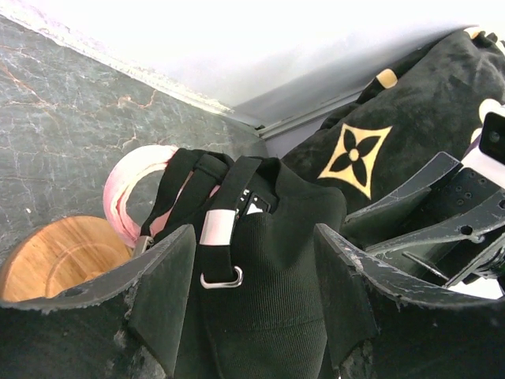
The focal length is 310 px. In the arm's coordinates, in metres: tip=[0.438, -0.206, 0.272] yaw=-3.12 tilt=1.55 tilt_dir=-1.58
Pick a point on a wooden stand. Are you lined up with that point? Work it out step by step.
Wooden stand: at (80, 248)
Where the gripper would land if lowered straight down: (200, 246)
Error right in the image ≈ 0.031 m, ignoring height (the point only appears left of the landing spot because of the viewpoint)
Error up in the image ≈ 0.067 m
Image right, in the arm's axes = (cos(yaw), sin(yaw)) = (cos(-3.12), sin(-3.12)) = (-1.000, -0.022)
Image up, in the arm's axes = (-sin(yaw), cos(yaw)) = (0.022, -1.000)
Move = error right · image right + error up · image up = 0.031 · (-1.000, -0.022) + 0.067 · (0.022, -1.000) = (-0.030, -0.068) m
New position = tip + move = (0.438, -0.206) + (-0.030, -0.068) = (0.408, -0.274) m
Length of the move = √((-0.030)² + (-0.068)²) = 0.074 m
Lined up (within 0.02 m)? 0.074 ≥ 0.02, so no
